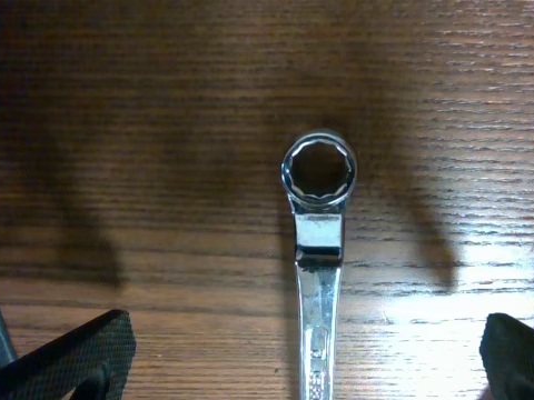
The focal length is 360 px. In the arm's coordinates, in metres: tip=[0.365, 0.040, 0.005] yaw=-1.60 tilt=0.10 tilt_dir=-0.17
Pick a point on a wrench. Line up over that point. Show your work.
Wrench: at (318, 172)
Spot straight below the gripper: (306, 325)
Offset right in the picture ≈ 0.003 m
Offset up in the picture ≈ 0.039 m
Picture right, in the arm's axes = (cos(yaw), sin(yaw)) = (cos(-1.60), sin(-1.60)) = (-0.029, -1.000)
Picture up, in the arm's axes = (-sin(yaw), cos(yaw)) = (1.000, -0.029)
Move = offset right * picture right + offset up * picture up = 0.003 * (-0.029, -1.000) + 0.039 * (1.000, -0.029) = (0.039, -0.004) m
Target = tip + move = (0.365, 0.040) + (0.039, -0.004) = (0.404, 0.036) m
Length of the move = sqrt(0.039^2 + (-0.004)^2) = 0.039 m
Lined up before moving (within 0.02 m)? 0.039 >= 0.02, so no
